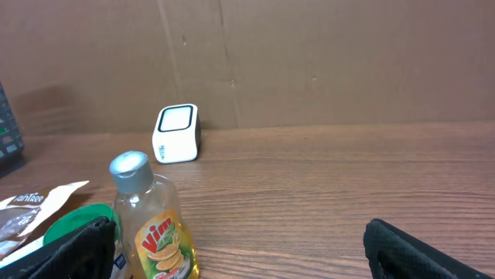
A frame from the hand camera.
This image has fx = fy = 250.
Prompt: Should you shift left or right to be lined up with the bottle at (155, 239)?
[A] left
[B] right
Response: [A]

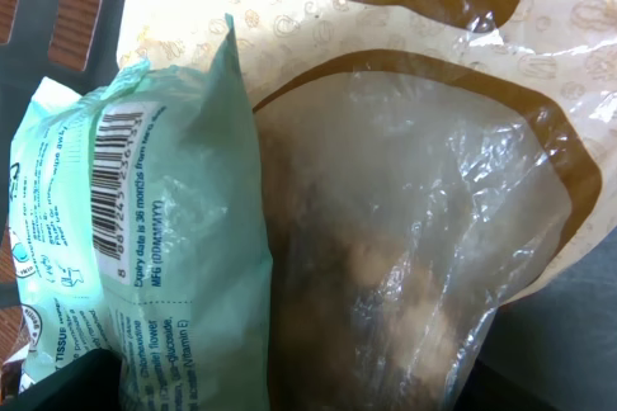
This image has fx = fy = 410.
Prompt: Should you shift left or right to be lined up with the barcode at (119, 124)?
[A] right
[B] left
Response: [B]

